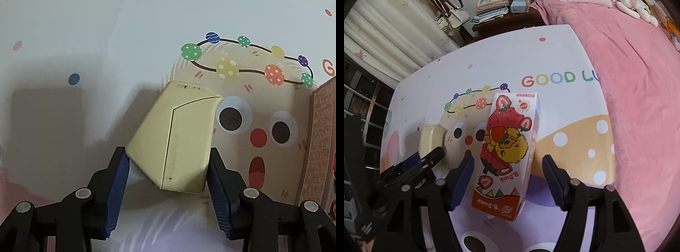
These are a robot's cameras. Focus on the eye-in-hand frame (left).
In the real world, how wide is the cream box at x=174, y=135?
Roughly 0.043 meters
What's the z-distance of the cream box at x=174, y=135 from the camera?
Roughly 0.115 meters
